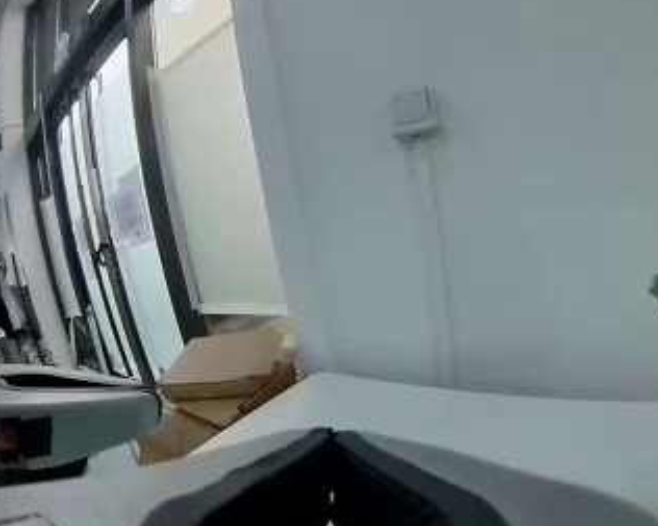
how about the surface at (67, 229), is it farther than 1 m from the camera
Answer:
yes
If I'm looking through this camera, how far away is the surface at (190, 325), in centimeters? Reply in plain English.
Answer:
The surface at (190, 325) appears at a camera distance of 155.5 cm.
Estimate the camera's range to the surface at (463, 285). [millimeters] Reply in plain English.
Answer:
The z-distance from the camera to the surface at (463, 285) is 563 mm.
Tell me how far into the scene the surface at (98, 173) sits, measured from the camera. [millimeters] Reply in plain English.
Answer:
From the lens, the surface at (98, 173) is about 1807 mm away.
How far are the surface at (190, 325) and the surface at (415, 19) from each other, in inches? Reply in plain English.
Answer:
The surface at (190, 325) and the surface at (415, 19) sit about 62.5 in from each other.
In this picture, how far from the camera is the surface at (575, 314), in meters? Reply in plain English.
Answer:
The range from the camera to the surface at (575, 314) is 0.466 m.
